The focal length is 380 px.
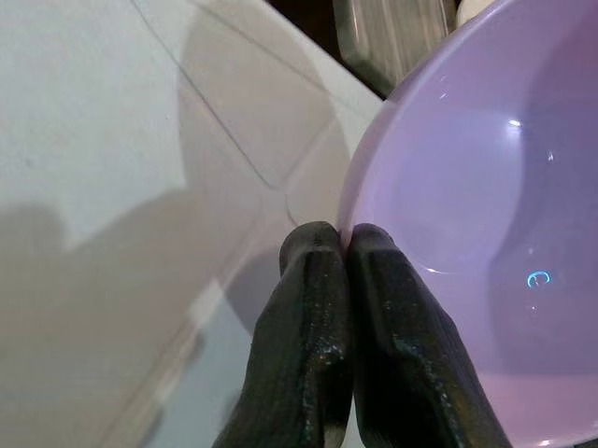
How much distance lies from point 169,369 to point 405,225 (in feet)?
0.296

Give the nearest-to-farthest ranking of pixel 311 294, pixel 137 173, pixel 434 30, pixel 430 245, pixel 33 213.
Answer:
1. pixel 311 294
2. pixel 33 213
3. pixel 137 173
4. pixel 430 245
5. pixel 434 30

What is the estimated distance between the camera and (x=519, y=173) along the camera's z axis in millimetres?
148

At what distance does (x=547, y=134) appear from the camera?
0.143 meters

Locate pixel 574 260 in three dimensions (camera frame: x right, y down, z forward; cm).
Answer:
(11.1, 1.8, 15.4)

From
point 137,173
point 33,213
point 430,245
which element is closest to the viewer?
point 33,213

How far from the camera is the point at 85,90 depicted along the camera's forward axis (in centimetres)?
10.3

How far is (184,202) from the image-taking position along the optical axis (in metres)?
0.121

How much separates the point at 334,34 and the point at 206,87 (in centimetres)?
17.2

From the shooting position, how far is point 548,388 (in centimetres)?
14.7

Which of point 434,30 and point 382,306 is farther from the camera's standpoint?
point 434,30

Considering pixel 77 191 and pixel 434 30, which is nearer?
pixel 77 191

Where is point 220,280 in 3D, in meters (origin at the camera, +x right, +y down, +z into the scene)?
(-0.027, 0.021, 0.126)

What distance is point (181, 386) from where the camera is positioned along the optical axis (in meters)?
0.108

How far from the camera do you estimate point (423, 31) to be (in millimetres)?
471

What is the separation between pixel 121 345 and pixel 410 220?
0.100 metres

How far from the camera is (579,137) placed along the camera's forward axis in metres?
0.140

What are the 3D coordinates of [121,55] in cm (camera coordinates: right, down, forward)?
(-5.4, -4.9, 11.4)

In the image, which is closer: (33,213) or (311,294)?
(311,294)

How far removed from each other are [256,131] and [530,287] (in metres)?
0.131

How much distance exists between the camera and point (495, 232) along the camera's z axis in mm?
154

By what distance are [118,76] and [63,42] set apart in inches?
0.60

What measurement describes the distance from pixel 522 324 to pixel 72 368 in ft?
0.523
